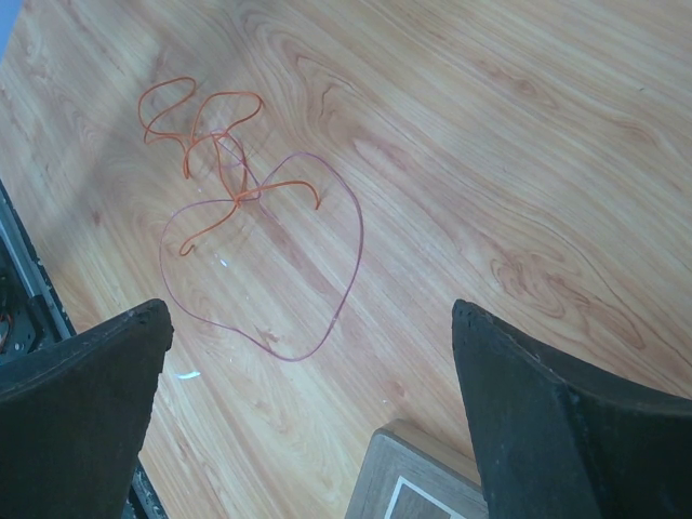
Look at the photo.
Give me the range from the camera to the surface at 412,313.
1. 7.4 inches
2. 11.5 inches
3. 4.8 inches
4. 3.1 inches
2. 11.5 inches
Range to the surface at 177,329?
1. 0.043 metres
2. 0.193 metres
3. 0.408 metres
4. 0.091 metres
3. 0.408 metres
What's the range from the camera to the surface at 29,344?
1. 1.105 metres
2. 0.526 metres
2. 0.526 metres
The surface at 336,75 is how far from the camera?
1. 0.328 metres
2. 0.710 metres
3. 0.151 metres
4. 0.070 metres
1. 0.328 metres
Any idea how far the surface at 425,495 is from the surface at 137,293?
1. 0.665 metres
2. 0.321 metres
2. 0.321 metres
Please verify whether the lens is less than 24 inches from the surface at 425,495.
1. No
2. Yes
2. Yes
